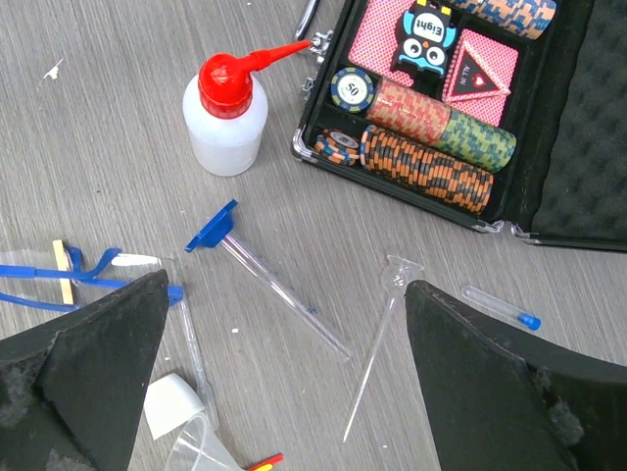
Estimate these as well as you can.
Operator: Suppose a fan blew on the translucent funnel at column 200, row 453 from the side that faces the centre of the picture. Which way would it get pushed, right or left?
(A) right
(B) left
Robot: B
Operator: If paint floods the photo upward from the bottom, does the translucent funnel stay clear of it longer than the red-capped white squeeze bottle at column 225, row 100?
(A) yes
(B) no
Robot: B
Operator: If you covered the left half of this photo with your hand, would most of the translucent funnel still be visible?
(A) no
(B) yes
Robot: A
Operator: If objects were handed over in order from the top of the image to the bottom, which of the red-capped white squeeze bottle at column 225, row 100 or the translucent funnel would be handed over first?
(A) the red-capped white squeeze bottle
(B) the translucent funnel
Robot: A
